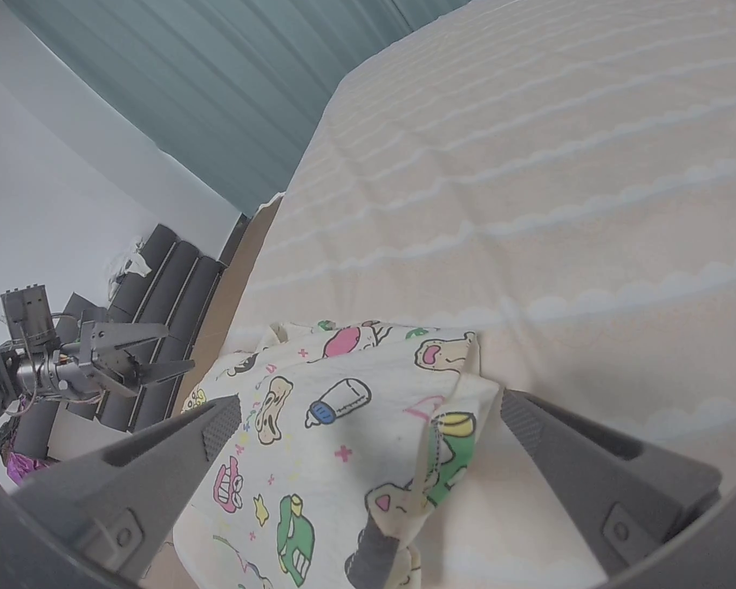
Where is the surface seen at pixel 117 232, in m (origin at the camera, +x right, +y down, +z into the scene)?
(-1.520, -0.331, 1.305)

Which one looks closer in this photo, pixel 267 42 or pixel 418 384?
pixel 418 384

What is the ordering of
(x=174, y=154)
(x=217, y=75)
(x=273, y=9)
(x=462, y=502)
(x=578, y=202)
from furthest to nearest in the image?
(x=174, y=154)
(x=217, y=75)
(x=273, y=9)
(x=578, y=202)
(x=462, y=502)

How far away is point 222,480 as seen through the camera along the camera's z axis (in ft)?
0.635

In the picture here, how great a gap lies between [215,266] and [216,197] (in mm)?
533

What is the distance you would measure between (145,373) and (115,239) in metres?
1.678

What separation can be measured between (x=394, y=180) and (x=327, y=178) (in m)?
0.185

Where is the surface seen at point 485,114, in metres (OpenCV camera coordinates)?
(0.153, -0.226, 0.296)

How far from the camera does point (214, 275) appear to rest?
5.763ft

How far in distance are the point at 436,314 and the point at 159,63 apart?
1.908 m

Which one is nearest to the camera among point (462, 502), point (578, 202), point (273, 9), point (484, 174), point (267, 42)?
point (462, 502)

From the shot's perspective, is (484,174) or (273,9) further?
(273,9)

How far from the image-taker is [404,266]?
0.854 ft

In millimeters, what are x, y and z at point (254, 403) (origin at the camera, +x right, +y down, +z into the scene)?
(-86, 85, 202)

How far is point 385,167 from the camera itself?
37.2 centimetres

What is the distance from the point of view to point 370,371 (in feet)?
0.534

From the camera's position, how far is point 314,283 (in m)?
0.338

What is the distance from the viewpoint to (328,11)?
0.862 meters

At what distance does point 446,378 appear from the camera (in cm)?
14.4

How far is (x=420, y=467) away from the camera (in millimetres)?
110

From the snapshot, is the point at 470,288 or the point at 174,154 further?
the point at 174,154

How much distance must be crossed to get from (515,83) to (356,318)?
1.230 ft

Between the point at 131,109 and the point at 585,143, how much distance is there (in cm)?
219.9
